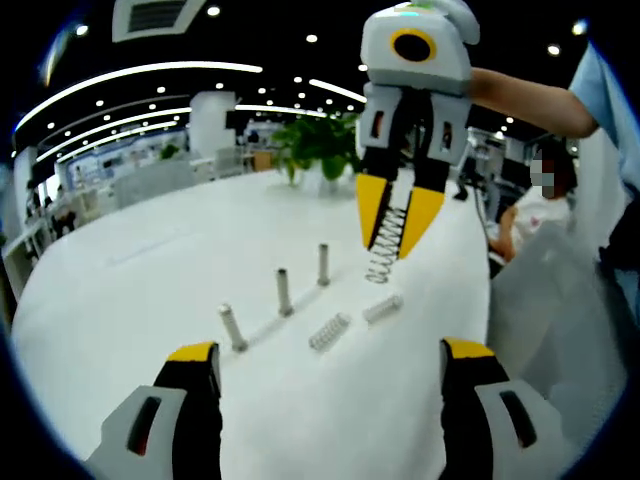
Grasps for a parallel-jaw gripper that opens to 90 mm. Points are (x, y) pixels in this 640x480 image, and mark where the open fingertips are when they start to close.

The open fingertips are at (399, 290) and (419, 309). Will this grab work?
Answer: No

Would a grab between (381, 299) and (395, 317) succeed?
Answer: Yes

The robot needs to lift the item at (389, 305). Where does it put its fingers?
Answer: [[376, 301], [394, 318]]

